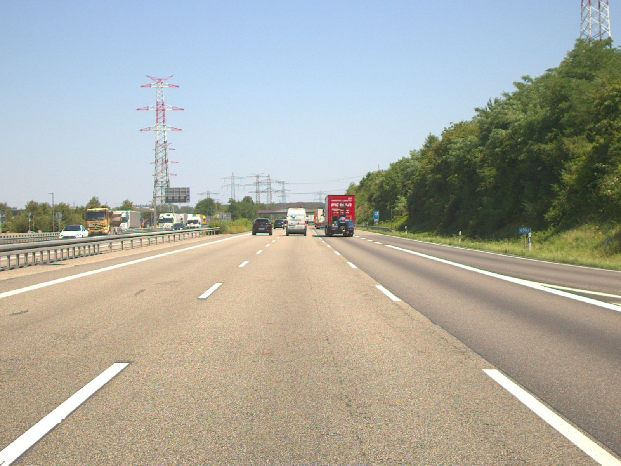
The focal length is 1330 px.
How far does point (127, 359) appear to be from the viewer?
14.6m

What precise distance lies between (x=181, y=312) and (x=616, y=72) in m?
59.8

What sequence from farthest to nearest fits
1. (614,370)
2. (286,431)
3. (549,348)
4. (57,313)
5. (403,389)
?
1. (57,313)
2. (549,348)
3. (614,370)
4. (403,389)
5. (286,431)

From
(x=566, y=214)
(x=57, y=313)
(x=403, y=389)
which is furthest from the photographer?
(x=566, y=214)

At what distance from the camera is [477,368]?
1410cm

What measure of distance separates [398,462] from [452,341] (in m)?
8.73

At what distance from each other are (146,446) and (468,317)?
1307cm

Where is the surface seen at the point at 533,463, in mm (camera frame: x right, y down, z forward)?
(1422, 1462, 8497)

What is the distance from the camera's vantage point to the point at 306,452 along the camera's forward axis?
8735mm

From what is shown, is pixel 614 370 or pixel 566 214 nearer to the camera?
pixel 614 370

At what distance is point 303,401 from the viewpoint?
11.3 metres

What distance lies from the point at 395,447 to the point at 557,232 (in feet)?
221

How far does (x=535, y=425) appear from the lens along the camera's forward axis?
10.2 metres

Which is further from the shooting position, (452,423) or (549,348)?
(549,348)

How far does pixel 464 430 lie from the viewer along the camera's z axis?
32.5 ft

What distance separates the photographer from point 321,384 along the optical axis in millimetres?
12525

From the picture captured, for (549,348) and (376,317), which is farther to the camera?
(376,317)

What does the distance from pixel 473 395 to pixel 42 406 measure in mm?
3765

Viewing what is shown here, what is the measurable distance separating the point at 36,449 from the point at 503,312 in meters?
14.5

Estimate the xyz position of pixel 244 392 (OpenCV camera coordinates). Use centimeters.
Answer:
(-60, 142, 1198)

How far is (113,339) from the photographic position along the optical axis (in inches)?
664

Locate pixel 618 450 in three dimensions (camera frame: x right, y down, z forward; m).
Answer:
(2.12, 1.49, 9.15)

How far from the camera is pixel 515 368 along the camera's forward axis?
14.1 meters
